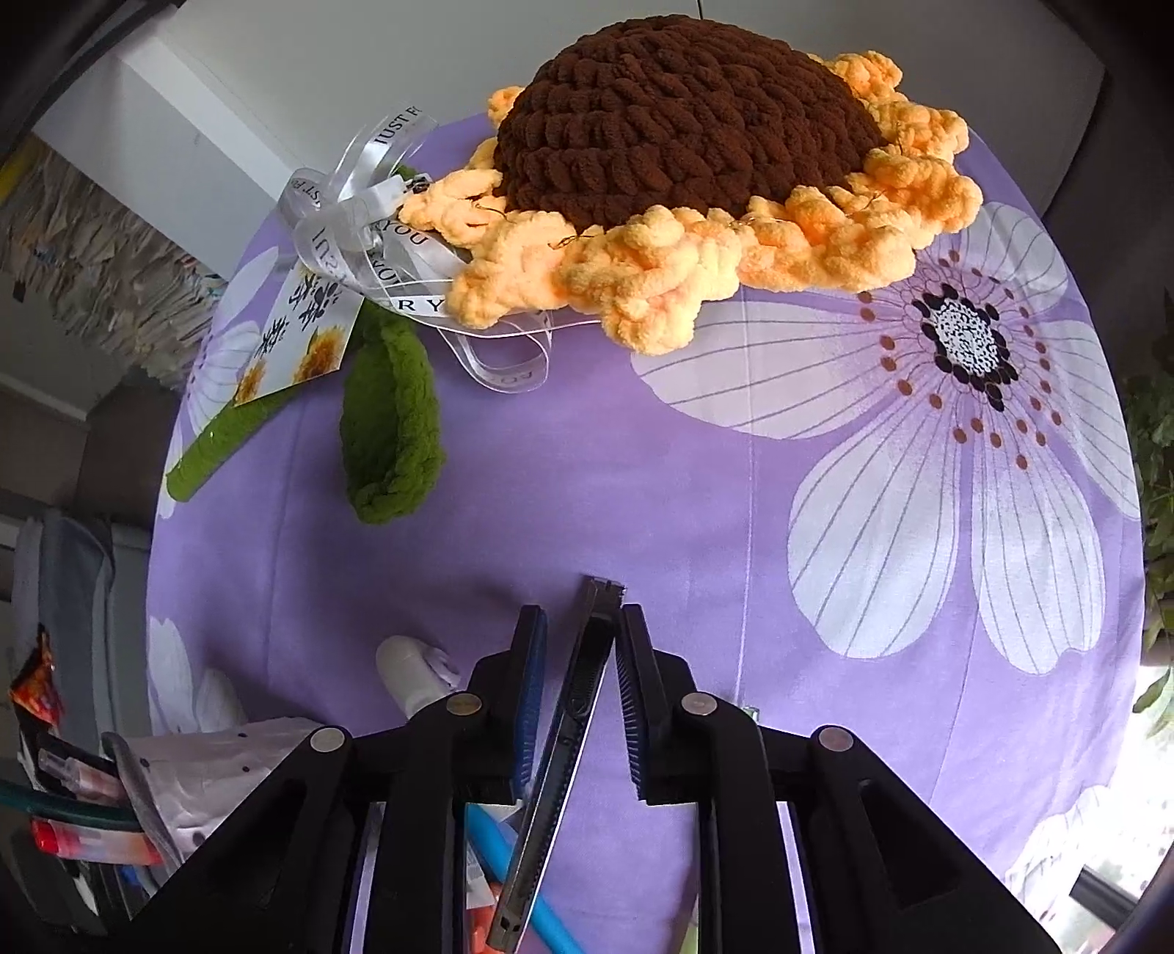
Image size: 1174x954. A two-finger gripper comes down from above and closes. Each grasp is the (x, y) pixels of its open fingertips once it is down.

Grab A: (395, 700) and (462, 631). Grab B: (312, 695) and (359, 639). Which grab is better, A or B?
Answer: A

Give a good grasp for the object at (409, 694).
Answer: [[381, 724], [484, 603]]

